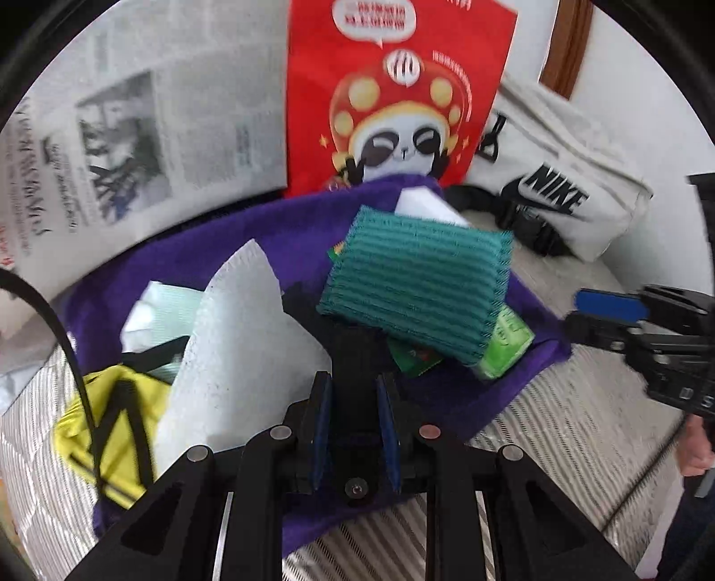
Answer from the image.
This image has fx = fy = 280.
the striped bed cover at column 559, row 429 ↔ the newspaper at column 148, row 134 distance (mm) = 378
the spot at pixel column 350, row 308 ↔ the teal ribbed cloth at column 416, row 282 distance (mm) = 47
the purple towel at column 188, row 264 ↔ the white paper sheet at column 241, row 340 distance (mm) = 126
